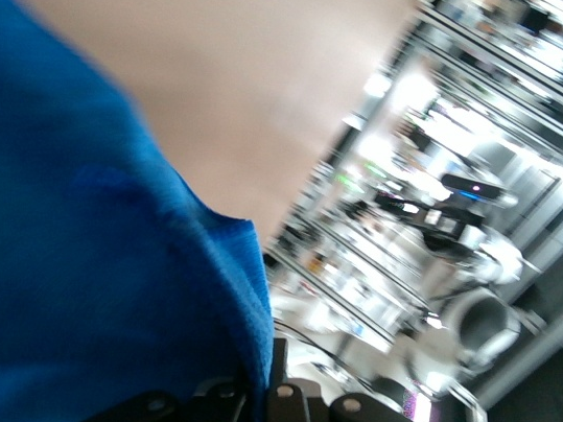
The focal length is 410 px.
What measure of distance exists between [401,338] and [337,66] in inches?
29.04

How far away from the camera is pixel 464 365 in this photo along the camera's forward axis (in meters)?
0.768

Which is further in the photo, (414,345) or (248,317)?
(414,345)

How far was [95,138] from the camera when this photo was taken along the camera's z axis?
18.9 cm

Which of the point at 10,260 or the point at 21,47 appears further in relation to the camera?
the point at 21,47

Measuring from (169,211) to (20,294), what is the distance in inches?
2.74

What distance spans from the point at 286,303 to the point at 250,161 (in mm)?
445

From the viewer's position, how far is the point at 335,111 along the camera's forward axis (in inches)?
55.26

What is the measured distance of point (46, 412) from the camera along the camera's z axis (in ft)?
0.493

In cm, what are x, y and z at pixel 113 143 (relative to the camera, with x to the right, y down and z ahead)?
(-7.7, -3.1, 18.7)

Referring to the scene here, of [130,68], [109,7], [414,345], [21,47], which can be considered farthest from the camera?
[414,345]

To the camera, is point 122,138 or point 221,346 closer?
point 221,346

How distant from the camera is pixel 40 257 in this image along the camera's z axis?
0.171 metres

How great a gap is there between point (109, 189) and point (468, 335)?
707 mm

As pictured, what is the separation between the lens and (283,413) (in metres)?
0.106

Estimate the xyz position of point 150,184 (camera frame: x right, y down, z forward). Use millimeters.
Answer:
(-55, -11, 173)

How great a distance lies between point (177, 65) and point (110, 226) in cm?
44.0

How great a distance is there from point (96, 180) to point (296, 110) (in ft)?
3.042

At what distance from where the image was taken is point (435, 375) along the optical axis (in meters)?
0.822

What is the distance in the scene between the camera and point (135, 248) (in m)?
0.171

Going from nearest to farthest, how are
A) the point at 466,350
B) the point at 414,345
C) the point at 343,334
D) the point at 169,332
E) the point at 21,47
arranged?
the point at 169,332, the point at 21,47, the point at 466,350, the point at 414,345, the point at 343,334

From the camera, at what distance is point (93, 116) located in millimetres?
197

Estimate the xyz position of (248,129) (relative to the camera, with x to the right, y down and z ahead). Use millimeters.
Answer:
(-72, -177, 884)
